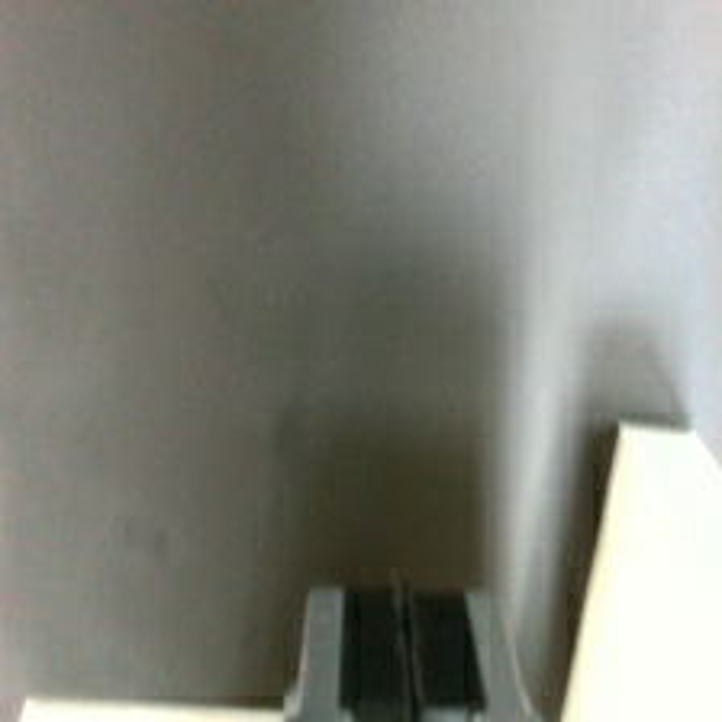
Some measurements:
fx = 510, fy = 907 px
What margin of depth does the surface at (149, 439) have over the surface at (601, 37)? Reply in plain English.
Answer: by 0.022 metres
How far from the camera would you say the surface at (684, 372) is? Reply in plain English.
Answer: Around 0.131 metres.
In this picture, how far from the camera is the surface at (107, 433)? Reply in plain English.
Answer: About 0.131 metres from the camera.
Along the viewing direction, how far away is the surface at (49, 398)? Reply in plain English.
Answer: Roughly 0.128 metres.
